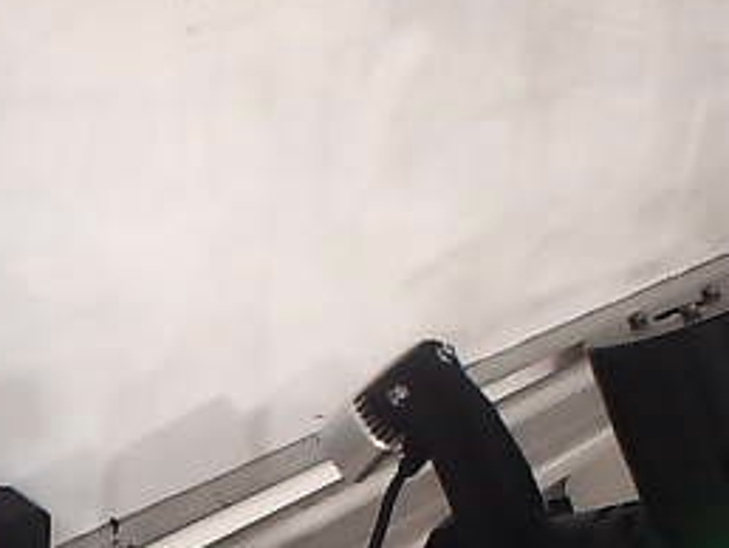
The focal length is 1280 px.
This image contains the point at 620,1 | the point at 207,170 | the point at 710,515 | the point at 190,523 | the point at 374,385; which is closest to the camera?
the point at 710,515

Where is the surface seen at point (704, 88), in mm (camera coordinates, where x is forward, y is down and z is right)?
(850, -116, 216)

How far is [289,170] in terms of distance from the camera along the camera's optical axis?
21.40 inches

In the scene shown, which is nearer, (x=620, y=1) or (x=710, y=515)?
(x=710, y=515)

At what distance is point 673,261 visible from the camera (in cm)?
90.1

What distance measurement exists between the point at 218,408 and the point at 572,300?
31.2 cm

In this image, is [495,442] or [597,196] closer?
[495,442]

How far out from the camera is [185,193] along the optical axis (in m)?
0.497

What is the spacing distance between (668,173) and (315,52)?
0.382m

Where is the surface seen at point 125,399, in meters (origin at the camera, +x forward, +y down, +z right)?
(0.506, 0.050, -0.095)

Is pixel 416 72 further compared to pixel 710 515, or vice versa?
pixel 416 72

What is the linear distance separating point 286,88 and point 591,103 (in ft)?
0.866

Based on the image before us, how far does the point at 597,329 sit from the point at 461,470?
0.416 meters

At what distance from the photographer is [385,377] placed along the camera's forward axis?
0.432 meters

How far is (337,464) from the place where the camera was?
0.431 meters

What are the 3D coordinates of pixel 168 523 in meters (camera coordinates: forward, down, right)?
(0.545, 0.108, -0.085)

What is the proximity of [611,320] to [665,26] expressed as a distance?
0.613 ft

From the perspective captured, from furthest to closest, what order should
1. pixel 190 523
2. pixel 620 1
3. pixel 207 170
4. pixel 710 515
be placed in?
pixel 620 1, pixel 190 523, pixel 207 170, pixel 710 515

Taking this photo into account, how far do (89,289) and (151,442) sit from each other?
0.279 feet

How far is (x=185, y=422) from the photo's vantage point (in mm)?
540

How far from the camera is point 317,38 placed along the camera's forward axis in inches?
20.98

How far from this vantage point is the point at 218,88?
1.627ft

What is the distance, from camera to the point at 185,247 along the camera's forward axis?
506 mm
